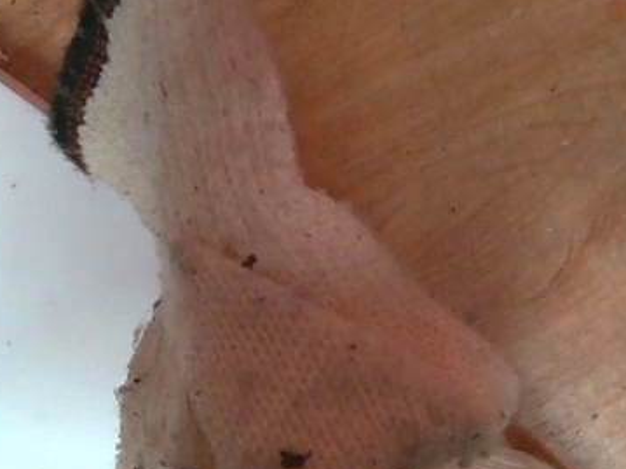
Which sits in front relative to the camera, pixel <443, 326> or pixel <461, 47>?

pixel <443, 326>

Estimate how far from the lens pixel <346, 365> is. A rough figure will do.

9 centimeters

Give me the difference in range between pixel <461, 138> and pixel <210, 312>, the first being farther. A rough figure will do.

6 centimeters

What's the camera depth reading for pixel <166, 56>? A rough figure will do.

11 centimeters

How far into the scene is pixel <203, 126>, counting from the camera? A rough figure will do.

11 centimeters

